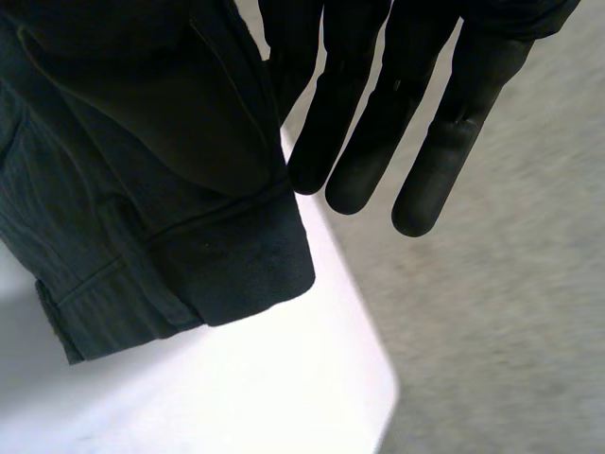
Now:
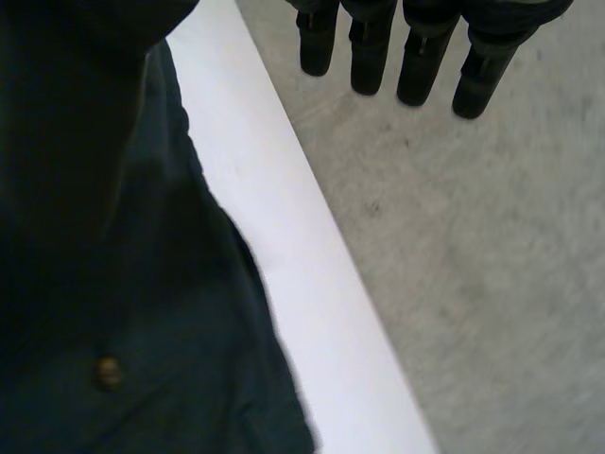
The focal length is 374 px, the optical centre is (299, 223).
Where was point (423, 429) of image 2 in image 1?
[383, 359]
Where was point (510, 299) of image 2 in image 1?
[451, 255]
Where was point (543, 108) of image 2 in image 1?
hidden
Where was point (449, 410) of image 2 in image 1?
[404, 343]
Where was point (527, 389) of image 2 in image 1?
[462, 325]
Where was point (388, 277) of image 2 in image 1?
[356, 238]
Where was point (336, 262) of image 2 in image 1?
[310, 227]
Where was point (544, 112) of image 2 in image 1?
hidden
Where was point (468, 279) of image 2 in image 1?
[418, 239]
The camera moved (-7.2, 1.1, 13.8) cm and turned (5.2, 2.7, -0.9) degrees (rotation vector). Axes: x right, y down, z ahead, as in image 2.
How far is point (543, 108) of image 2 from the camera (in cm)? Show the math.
Match in image 1: hidden, so can't triangulate
Depth by eye ≈ 52.6 cm
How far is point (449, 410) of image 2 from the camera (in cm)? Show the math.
Match in image 1: (404, 343)
Lens distortion: small
With the camera's turn undone = (404, 343) rotated by (-5.2, -2.7, 0.9) degrees = (386, 381)
Parallax in x = 386 - 449 = -63 px
Pixels from centre = 386 - 299 = 87 px
Depth = (focal length * move right - pixels from centre * move ahead) / parallax = (374 * (-7.2) - 87 * 13.8) / (-63) = (-2692.8 - 1200.6) / (-63) = -3893.4 / (-63) = 61.8 cm
